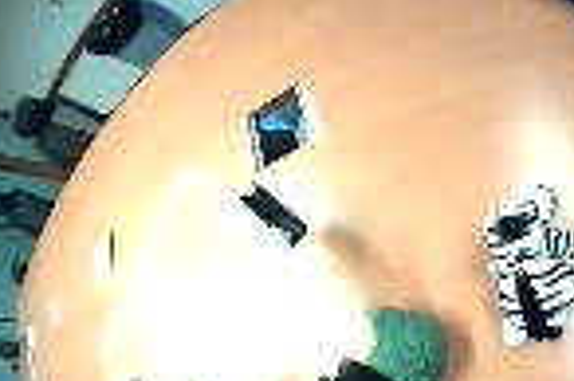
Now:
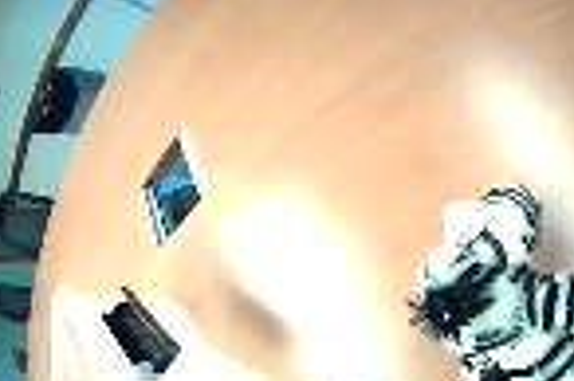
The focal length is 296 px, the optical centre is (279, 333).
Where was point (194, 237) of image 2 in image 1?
[299, 167]
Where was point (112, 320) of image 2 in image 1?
[250, 200]
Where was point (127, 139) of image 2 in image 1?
[231, 74]
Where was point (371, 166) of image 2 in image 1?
[460, 154]
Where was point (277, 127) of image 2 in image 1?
[394, 107]
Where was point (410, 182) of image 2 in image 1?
[483, 171]
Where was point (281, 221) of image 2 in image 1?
[385, 172]
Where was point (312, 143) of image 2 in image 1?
[420, 126]
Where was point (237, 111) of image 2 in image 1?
[360, 84]
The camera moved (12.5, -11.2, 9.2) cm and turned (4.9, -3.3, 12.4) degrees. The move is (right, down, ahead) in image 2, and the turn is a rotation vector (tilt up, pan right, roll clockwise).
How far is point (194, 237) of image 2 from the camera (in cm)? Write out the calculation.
In image 1: (299, 167)
Lens distortion: too large to triangulate
Estimated depth ≈ 40.1 cm
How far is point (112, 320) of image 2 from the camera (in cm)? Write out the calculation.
In image 1: (250, 200)
Lens distortion: too large to triangulate
Estimated depth ≈ 28.7 cm
